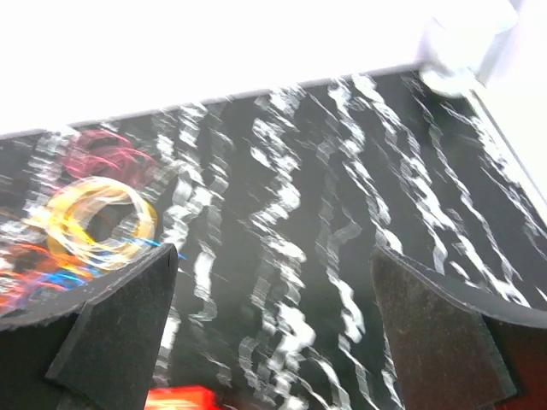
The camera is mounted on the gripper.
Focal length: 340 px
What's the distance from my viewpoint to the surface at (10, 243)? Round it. 40 centimeters
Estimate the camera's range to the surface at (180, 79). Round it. 48 centimeters
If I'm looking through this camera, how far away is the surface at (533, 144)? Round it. 38 centimeters
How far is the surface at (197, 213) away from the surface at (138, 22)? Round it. 25 centimeters
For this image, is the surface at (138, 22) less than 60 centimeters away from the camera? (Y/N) Y
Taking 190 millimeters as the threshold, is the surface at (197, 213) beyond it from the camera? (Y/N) Y
